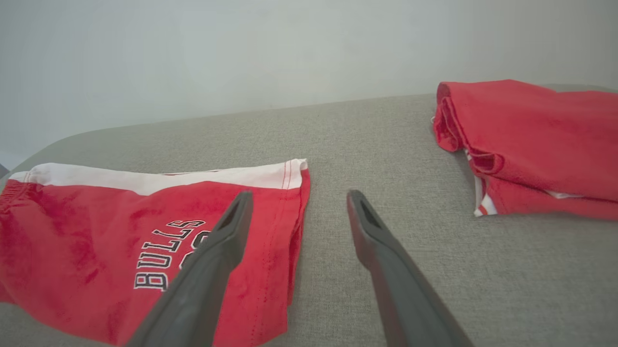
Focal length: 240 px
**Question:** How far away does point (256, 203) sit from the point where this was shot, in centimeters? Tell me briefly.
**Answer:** Point (256, 203) is at a depth of 18.2 centimeters.

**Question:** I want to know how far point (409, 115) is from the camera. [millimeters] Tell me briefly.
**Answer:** Relative to the camera, point (409, 115) sits at a depth of 274 millimeters.

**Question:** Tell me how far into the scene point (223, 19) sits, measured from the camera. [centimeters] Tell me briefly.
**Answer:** Point (223, 19) sits 41.2 centimeters from the camera.

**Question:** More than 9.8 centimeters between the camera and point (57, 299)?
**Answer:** yes

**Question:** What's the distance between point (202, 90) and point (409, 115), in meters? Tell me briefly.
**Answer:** distance from point (202, 90) to point (409, 115) is roughly 0.434 meters

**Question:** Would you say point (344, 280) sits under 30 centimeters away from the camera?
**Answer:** yes

